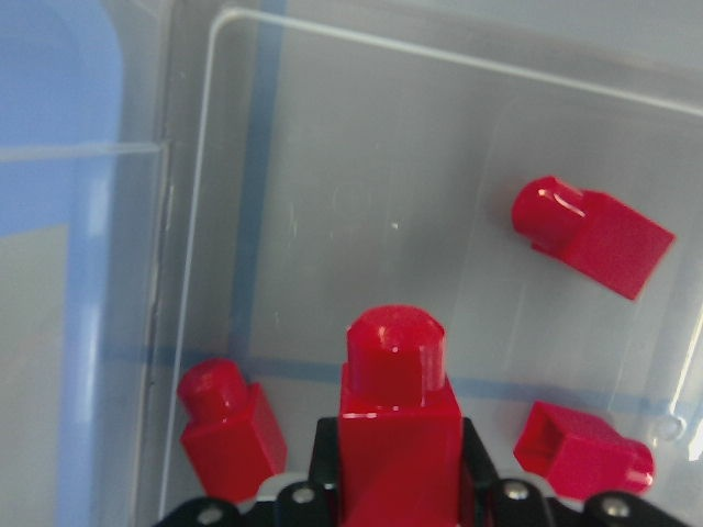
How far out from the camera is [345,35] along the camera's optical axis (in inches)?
8.17

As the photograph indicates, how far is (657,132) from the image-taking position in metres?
0.226

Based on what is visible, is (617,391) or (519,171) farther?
(617,391)

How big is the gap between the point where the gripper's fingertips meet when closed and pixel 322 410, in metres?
0.091

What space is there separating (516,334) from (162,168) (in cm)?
17.8

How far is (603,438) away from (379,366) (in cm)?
15.2

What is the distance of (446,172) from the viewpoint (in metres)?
0.224

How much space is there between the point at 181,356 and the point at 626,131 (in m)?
0.224

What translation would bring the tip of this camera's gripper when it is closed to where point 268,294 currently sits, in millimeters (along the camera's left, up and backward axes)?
(51, 44, -70)

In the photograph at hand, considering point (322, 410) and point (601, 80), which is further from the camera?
point (322, 410)

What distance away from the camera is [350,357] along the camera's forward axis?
0.135 m

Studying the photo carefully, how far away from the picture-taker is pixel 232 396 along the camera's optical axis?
0.682 feet

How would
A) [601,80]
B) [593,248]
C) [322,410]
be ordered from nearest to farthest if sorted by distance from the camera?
[593,248], [601,80], [322,410]

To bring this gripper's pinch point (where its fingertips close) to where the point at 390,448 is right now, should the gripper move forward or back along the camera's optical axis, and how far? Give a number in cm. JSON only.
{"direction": "back", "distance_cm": 3.3}

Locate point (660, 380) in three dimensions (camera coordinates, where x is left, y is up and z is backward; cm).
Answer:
(-15.3, -5.8, -25.5)

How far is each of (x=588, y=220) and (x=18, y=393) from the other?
0.849 feet

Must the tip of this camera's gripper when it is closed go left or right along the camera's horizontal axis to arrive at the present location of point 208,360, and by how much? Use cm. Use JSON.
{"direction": "left", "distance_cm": 7.6}

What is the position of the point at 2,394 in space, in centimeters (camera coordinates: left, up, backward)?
(16.2, -5.9, -23.3)

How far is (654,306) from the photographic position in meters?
0.245

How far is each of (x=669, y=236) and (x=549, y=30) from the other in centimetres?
9.7

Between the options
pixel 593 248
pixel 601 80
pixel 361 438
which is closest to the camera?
pixel 361 438

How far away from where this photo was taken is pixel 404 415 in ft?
0.414

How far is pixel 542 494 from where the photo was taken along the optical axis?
11.2 centimetres

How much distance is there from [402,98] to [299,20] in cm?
5.2

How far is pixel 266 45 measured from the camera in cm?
20.6

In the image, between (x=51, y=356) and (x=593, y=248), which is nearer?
(x=593, y=248)

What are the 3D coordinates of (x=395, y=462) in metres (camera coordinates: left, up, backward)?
(-0.010, -0.050, -0.128)
